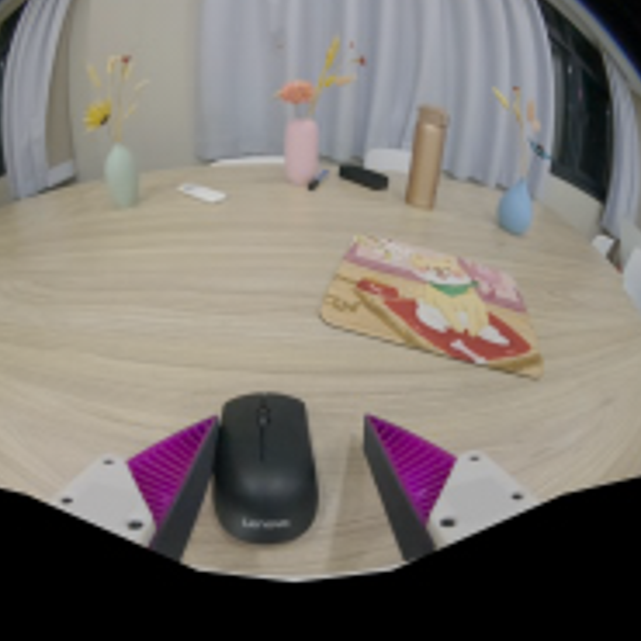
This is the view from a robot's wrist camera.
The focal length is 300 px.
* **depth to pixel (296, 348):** 26.2 centimetres
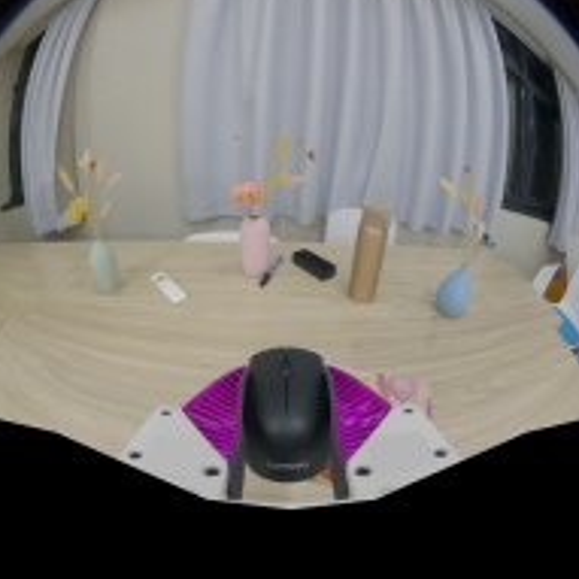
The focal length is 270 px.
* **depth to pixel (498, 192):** 107.6 centimetres
